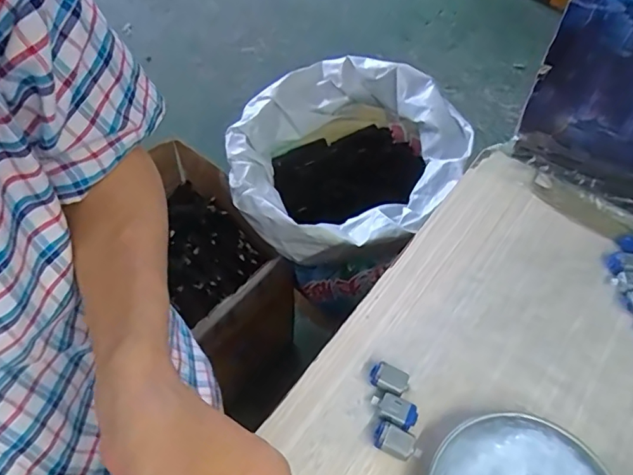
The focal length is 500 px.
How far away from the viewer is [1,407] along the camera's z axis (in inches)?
12.86

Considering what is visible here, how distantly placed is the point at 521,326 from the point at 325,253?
0.284 meters

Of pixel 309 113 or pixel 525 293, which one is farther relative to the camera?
pixel 309 113

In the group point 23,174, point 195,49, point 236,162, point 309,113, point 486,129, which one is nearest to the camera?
point 23,174

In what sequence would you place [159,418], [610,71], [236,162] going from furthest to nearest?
[236,162] → [610,71] → [159,418]

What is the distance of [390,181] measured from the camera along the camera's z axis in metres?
0.936

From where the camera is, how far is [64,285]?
33.0 cm

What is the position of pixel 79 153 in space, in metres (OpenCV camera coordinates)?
(-0.156, -0.056, 0.327)

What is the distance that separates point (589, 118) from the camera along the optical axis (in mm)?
458

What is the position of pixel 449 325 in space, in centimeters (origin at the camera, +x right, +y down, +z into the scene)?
(11.2, 7.3, 41.8)

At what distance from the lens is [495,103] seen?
1.629 m

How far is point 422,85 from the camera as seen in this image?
75.3cm

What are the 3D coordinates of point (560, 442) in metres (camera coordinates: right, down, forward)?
(0.171, 0.143, 0.350)

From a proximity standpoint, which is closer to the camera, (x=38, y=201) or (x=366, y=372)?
(x=38, y=201)

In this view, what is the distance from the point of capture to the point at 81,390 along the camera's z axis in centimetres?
38.9

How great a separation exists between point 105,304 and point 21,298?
48mm

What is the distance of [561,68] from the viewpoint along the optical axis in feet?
1.428

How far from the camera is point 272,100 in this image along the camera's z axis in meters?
0.820

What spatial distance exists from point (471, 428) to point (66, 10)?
0.367 m

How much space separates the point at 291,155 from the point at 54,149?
711 millimetres

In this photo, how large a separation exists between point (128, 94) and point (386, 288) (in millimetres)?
254

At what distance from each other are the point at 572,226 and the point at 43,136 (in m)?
0.452

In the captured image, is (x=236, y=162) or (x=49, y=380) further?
(x=236, y=162)
